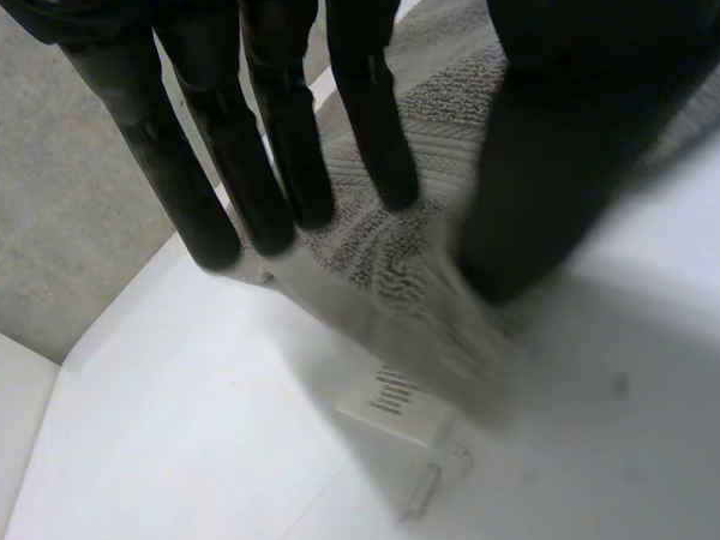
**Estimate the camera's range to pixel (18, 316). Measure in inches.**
22.6 inches.

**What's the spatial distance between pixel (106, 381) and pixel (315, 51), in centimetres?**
49.0 centimetres.

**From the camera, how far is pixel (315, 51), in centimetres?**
64.3 centimetres.

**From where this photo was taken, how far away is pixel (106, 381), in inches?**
15.6 inches.

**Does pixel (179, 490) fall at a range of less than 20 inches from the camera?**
Yes.

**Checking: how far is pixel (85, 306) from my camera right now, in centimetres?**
60.4 centimetres.

